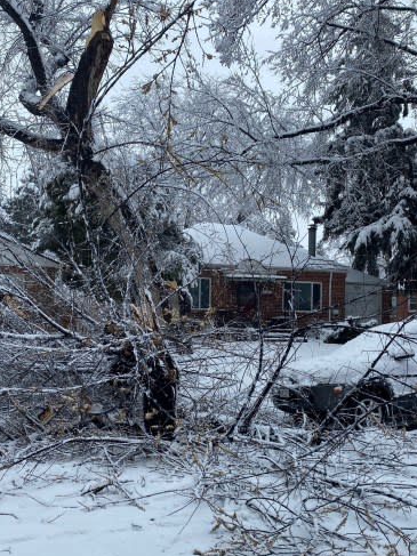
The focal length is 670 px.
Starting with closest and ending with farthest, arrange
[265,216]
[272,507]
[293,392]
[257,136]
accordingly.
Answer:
1. [272,507]
2. [293,392]
3. [265,216]
4. [257,136]

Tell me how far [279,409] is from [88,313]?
2110 millimetres

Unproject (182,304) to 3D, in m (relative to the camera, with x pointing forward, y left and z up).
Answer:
(10.19, 0.40, -0.40)

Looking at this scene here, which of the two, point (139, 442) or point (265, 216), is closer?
point (139, 442)

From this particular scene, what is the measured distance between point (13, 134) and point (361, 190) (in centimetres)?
845

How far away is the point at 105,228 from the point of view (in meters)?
10.0

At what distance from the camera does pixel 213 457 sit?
5.35 m

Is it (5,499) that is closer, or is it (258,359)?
(5,499)

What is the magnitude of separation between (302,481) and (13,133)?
8.47m

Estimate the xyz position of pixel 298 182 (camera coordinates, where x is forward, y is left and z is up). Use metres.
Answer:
(14.94, -2.01, 2.13)

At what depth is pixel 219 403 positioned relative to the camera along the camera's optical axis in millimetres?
6172

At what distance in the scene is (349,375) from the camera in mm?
8074

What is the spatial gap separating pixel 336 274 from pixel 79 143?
63.7ft

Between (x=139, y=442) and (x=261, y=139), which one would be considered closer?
(x=139, y=442)

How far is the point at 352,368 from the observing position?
815cm

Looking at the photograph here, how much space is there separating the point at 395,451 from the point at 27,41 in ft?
34.3

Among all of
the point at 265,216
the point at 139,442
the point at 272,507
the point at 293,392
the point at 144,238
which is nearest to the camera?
the point at 272,507

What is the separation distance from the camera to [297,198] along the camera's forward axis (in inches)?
596

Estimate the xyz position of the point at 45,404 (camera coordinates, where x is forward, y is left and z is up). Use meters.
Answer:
(6.07, 1.48, -1.15)

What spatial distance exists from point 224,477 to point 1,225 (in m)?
4.83

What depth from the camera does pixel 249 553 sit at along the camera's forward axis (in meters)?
3.86

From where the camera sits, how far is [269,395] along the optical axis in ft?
20.3

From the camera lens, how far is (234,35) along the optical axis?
12834mm
